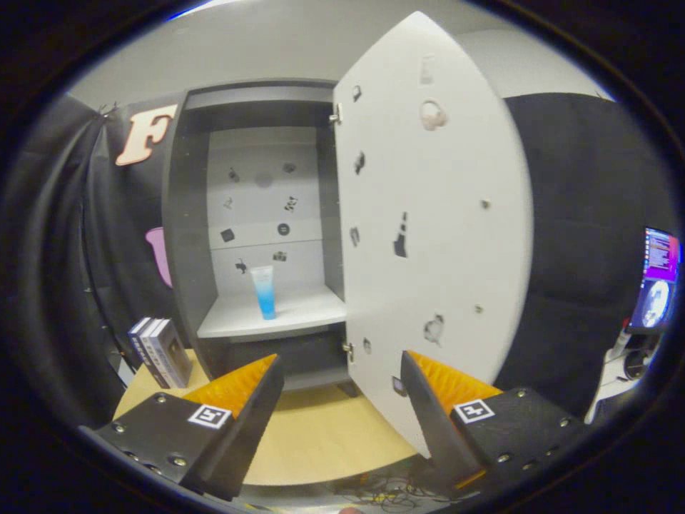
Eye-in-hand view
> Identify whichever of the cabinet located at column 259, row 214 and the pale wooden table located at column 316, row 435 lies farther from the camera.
The cabinet.
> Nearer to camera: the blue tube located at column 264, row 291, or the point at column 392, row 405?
The point at column 392, row 405.
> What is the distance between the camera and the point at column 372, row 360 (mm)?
391 millimetres.
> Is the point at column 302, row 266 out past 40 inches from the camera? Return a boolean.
False
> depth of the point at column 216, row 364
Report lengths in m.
0.465 metres.
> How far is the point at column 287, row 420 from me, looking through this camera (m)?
0.455 metres.
